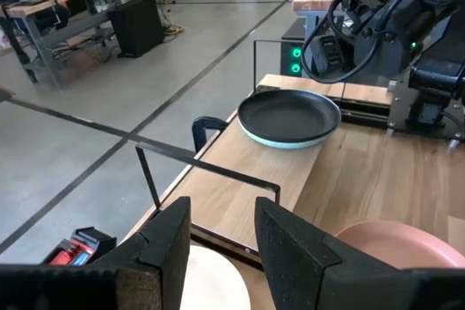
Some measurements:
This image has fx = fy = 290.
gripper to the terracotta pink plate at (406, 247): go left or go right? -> right
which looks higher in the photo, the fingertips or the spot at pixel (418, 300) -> the fingertips
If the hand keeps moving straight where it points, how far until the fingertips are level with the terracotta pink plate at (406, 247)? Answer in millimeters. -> ~250 millimeters
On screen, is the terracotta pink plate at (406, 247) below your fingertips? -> yes
